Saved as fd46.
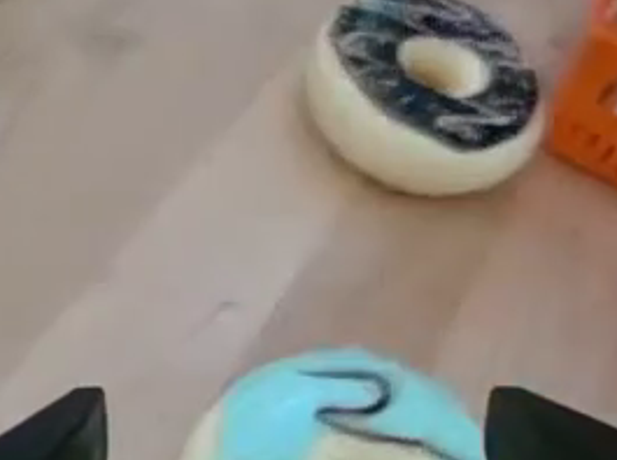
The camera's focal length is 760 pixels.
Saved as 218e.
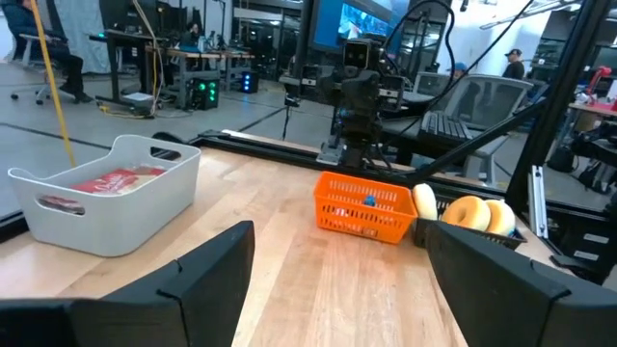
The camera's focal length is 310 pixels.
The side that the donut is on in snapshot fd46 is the right.
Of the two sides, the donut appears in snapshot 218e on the right.
